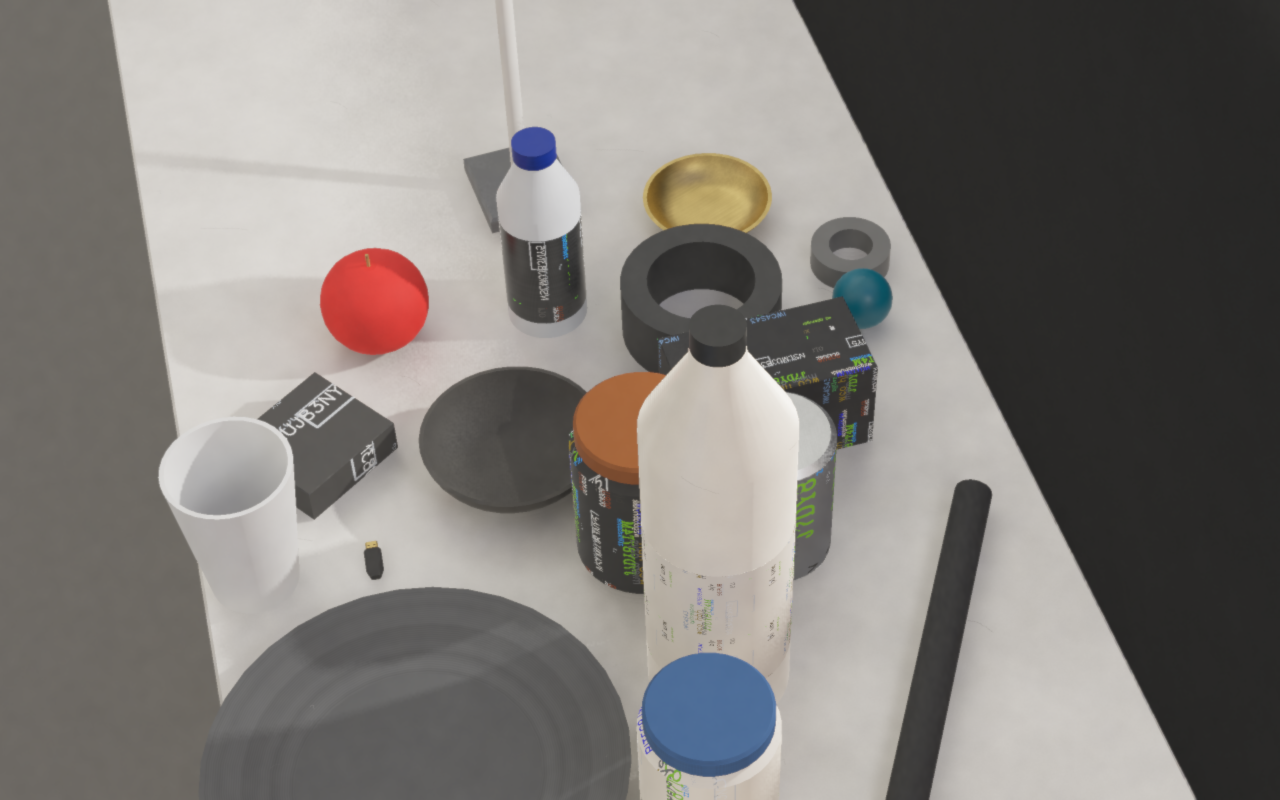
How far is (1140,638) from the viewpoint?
206.0 cm

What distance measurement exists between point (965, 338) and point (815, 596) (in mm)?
1067

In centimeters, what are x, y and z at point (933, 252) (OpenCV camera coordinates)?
(33.3, -16.7, 244.6)

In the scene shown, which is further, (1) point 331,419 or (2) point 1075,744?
(1) point 331,419

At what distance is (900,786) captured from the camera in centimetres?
125.6

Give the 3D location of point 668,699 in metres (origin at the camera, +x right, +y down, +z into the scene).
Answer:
(0.016, 0.166, 1.196)

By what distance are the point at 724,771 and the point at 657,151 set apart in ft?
2.07

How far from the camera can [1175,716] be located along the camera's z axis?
2.01 m

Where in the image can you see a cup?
[232, 482]

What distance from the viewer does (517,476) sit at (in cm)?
144.7

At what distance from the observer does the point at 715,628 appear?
1.24 meters

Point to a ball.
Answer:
(865, 296)

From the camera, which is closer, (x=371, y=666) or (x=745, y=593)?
(x=745, y=593)

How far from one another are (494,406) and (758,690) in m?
0.36

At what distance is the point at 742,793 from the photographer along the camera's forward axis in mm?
1191

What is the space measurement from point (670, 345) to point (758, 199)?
8.99 inches

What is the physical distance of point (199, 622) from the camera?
2.24 m

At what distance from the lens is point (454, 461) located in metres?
1.45

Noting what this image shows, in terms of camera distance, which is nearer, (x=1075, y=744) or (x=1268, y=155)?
(x=1075, y=744)
